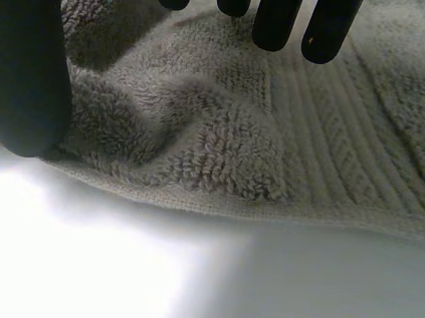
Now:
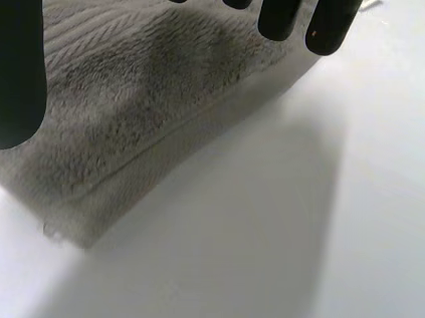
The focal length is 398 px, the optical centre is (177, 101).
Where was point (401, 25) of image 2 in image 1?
out of view
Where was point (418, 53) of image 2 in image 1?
out of view
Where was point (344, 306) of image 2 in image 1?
out of view
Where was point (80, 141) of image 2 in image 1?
moved
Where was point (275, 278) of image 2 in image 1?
out of view
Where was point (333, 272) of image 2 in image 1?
out of view
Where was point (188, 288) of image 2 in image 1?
out of view
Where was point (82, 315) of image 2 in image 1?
out of view
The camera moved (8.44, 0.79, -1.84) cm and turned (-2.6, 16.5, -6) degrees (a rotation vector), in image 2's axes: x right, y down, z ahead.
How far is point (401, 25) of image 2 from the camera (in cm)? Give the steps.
Same point in image 1: out of view, so can't triangulate
Depth by eye: about 30.4 cm
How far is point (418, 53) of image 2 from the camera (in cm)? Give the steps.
Same point in image 1: out of view, so can't triangulate
Depth by eye: about 26.7 cm
